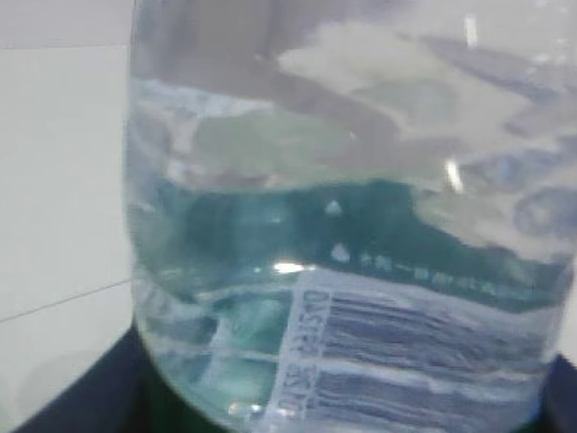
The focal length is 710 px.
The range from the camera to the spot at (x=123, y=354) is 3.9 inches.
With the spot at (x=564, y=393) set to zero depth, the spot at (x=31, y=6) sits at 37.2 inches.
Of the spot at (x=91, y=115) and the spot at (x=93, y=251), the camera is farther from the spot at (x=91, y=115).
